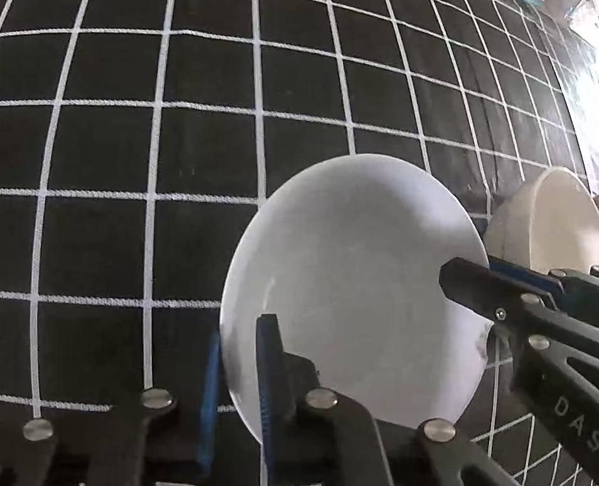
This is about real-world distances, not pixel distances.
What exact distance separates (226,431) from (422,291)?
109 millimetres

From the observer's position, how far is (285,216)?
14.1cm

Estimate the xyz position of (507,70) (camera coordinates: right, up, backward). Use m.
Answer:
(0.197, 0.151, -0.290)

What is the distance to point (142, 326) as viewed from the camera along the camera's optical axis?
15.6 cm

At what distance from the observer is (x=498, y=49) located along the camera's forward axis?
0.963 ft

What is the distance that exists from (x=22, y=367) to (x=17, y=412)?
0.075 feet

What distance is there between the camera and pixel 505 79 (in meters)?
0.286

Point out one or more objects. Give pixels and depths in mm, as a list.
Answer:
- table (43, 85): 153 mm

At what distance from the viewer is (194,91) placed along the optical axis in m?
0.182

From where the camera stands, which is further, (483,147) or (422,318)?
(483,147)

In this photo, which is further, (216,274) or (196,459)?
(216,274)

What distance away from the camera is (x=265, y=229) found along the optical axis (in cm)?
13.4

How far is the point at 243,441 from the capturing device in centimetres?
16.3

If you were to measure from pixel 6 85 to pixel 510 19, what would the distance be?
45.6 cm

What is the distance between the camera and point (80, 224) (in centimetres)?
15.2

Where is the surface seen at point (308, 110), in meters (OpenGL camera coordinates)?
(0.006, 0.073, -0.204)

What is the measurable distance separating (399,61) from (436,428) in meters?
0.235
